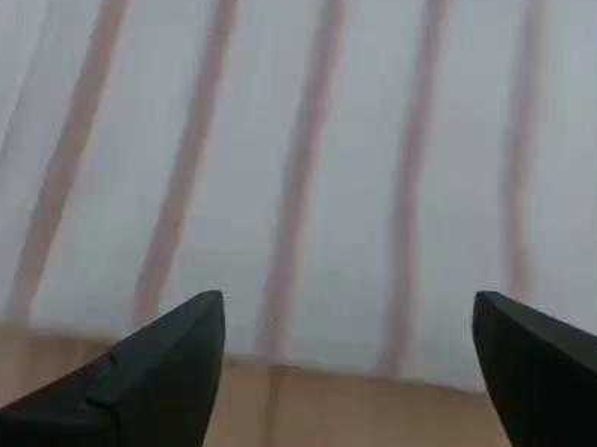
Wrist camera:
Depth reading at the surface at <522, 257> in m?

0.154 meters

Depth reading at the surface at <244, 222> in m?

0.150 meters

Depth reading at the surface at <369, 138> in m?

0.157 meters

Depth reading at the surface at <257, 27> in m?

0.161 meters

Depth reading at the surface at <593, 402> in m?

0.067 meters

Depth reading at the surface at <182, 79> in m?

0.157 meters

